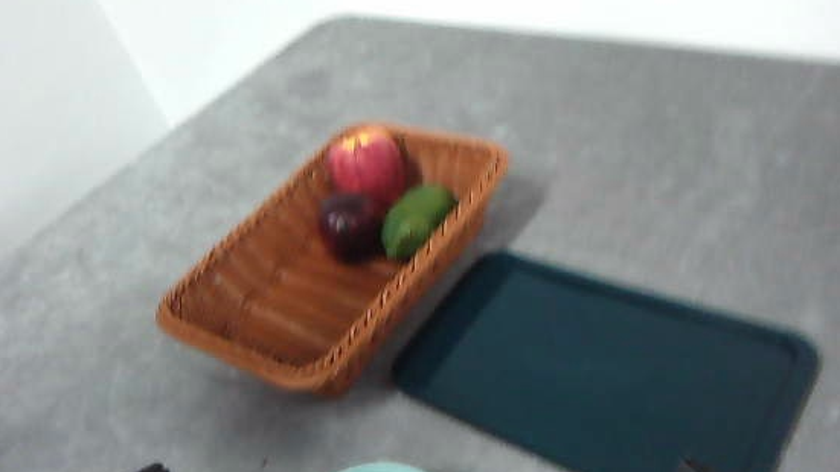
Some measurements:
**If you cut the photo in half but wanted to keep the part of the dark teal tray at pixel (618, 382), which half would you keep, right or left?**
right

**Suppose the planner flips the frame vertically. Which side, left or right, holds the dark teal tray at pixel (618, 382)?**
right

